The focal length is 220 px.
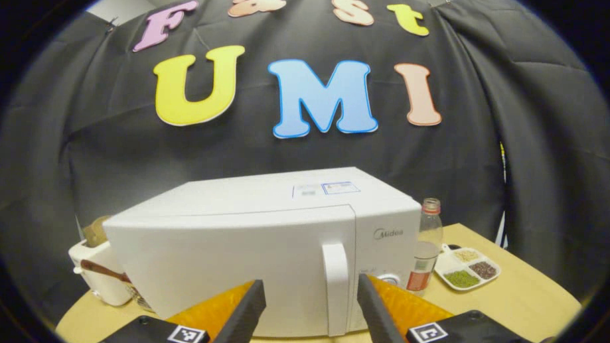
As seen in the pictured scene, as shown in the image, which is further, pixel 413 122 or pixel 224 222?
pixel 413 122

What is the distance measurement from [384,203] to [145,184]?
77.8 centimetres

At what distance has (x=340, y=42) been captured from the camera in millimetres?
698

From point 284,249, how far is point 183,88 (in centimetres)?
73.0

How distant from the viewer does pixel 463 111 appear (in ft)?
2.366

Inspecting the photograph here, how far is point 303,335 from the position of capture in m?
0.237

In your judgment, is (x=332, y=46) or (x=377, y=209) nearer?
(x=377, y=209)

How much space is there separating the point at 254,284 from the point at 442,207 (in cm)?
86.6

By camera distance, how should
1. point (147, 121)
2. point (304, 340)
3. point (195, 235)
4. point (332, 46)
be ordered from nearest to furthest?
point (195, 235)
point (304, 340)
point (147, 121)
point (332, 46)

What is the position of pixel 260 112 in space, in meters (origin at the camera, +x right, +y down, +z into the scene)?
(-0.151, -0.230, 0.687)

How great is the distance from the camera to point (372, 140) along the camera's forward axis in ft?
2.409

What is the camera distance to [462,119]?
2.378 ft

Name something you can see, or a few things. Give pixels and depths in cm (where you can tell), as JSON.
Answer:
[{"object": "clear bottle", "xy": [427, 244]}, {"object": "white microwave", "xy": [281, 244], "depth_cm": 20.0}, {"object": "wooden spoon", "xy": [99, 267]}]

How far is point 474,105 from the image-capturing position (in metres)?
0.701

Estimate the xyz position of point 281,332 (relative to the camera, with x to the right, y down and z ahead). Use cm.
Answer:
(-3.8, 27.8, 23.3)

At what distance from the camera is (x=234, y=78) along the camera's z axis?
25.72 inches

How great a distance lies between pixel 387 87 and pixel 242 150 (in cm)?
60.9

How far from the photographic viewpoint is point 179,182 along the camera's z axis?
64.8 cm
